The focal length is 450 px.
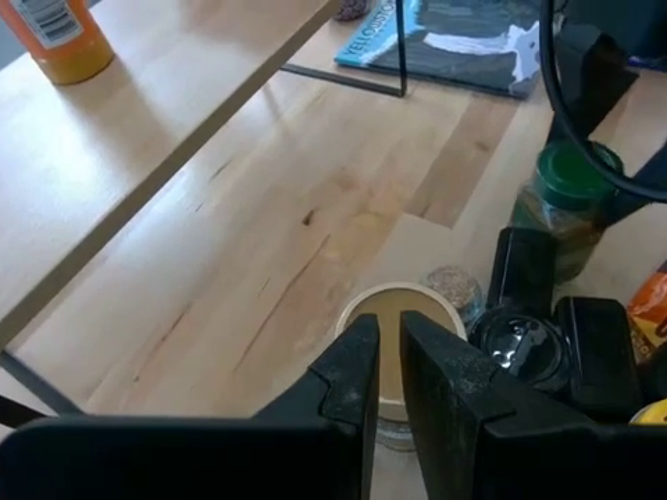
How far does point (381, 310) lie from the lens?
0.686 ft

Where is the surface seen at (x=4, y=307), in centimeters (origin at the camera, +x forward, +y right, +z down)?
(19.9, -14.5, 2.5)

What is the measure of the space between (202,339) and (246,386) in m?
0.055

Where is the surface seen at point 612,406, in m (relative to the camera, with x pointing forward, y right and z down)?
(0.194, 0.123, 0.069)

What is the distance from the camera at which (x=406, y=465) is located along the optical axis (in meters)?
0.269

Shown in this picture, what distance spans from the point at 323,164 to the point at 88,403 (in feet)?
0.906

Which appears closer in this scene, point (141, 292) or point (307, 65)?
point (141, 292)

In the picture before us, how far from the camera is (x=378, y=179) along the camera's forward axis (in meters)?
0.406

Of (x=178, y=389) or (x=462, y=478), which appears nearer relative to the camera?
(x=462, y=478)

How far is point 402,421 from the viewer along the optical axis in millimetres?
192

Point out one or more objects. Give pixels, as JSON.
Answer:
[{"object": "tan-lidded jar", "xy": [402, 309]}]

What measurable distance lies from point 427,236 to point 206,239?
0.627 ft

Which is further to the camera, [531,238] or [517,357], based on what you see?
[531,238]

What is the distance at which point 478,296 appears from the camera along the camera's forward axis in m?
0.266

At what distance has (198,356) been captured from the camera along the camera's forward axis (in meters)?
0.335

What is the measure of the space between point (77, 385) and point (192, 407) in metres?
0.097

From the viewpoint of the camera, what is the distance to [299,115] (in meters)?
0.477

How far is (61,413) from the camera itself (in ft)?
1.067
